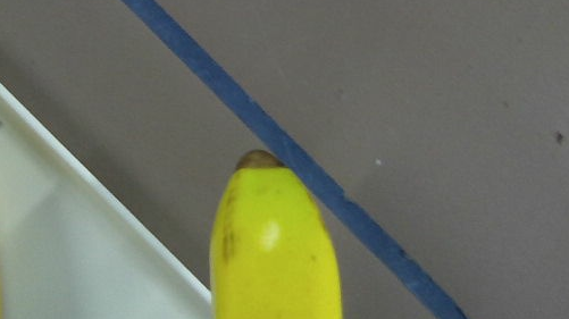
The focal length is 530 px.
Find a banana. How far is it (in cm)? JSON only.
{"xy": [275, 276], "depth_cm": 11.3}
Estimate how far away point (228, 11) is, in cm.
22.2
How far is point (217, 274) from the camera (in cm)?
12.0
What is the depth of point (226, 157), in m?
0.212
